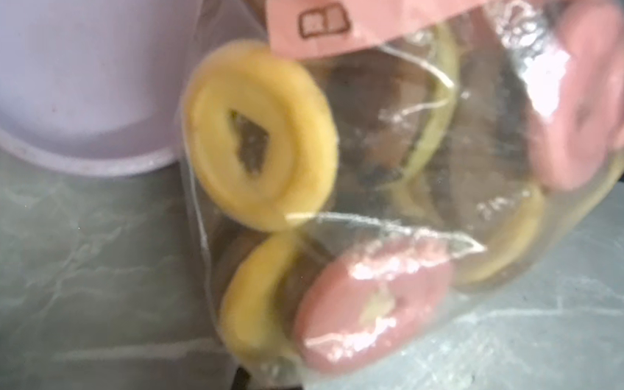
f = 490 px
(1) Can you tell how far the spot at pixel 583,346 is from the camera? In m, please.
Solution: I'd say 0.143 metres.
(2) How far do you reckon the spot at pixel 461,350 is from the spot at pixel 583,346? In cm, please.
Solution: Straight line: 3.7 centimetres.
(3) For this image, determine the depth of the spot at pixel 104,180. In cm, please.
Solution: Looks like 10.2 centimetres.
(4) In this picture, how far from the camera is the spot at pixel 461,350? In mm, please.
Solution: 130 millimetres from the camera.
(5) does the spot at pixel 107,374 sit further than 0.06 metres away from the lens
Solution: yes
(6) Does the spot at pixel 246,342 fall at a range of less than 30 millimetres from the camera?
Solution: no
